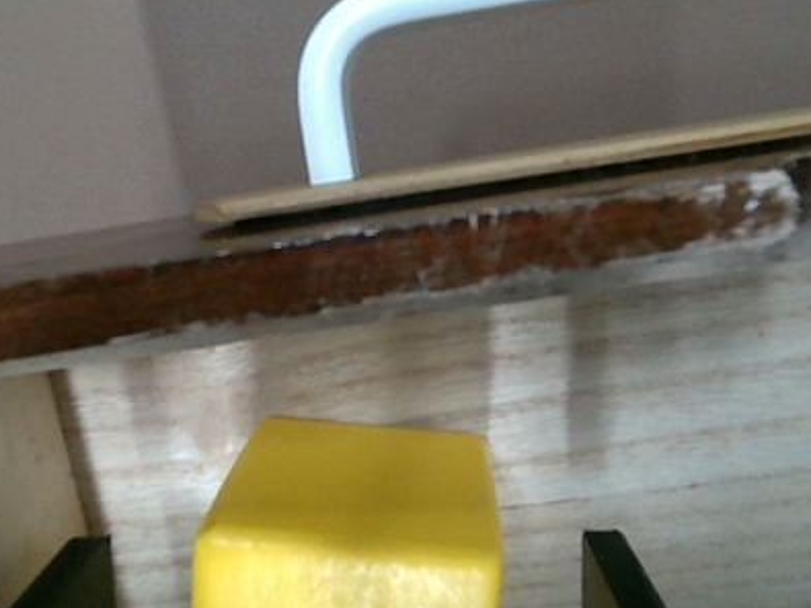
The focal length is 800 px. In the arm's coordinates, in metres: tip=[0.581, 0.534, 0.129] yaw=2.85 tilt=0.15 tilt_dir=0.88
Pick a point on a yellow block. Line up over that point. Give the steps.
Yellow block: at (345, 592)
Going straight down, the gripper lands at: (349, 547)
Gap right in the picture ~ 0.005 m
Gap up in the picture ~ 0.021 m (as if seen from straight overhead; perspective puts the point's pixel below the landing spot)
Picture right, in the arm's axes = (cos(yaw), sin(yaw)) = (cos(2.85), sin(2.85)) = (-0.958, 0.287)
Picture up, in the arm's axes = (-sin(yaw), cos(yaw)) = (-0.287, -0.958)
Move = gap right * picture right + gap up * picture up = 0.005 * (-0.958, 0.287) + 0.021 * (-0.287, -0.958) = (-0.011, -0.019) m
New position = tip + move = (0.581, 0.534) + (-0.011, -0.019) = (0.570, 0.515) m
Length of the move = sqrt((-0.011)**2 + (-0.019)**2) = 0.022 m
Already lined up (within 0.02 m)? 0.022 >= 0.02, so no
